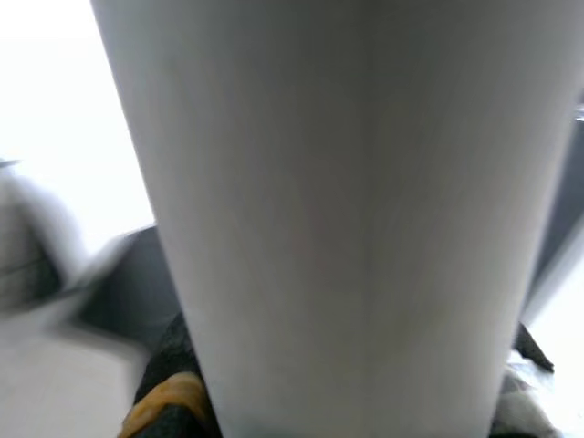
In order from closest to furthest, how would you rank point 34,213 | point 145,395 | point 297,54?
point 297,54
point 145,395
point 34,213

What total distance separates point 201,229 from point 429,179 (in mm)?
30

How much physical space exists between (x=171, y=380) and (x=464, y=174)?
5.4cm

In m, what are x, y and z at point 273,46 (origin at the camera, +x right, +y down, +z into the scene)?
(-0.002, -0.017, 0.037)

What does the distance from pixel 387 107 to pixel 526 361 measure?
5.5 centimetres

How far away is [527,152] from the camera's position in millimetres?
44

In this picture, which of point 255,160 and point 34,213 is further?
point 34,213

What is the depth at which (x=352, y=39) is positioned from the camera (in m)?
0.036

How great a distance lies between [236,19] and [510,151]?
34 mm

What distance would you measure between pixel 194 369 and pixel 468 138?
55mm

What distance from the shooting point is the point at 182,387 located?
61 millimetres

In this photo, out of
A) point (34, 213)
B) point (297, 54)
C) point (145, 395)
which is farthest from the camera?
point (34, 213)

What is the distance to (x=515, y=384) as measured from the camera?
0.206 ft

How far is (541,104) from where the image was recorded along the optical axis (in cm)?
4.2

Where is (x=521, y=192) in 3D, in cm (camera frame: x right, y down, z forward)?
(2.9, -0.3, 4.7)

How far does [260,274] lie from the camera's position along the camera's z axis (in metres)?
0.049

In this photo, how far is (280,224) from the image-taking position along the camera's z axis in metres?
0.045

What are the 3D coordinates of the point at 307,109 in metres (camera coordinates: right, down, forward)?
(0.002, -0.011, 0.039)

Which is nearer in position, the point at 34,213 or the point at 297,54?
the point at 297,54

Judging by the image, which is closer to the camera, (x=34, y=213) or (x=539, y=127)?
(x=539, y=127)

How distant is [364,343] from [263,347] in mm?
15

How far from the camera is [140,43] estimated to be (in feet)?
0.141

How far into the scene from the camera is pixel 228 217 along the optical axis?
0.047 metres
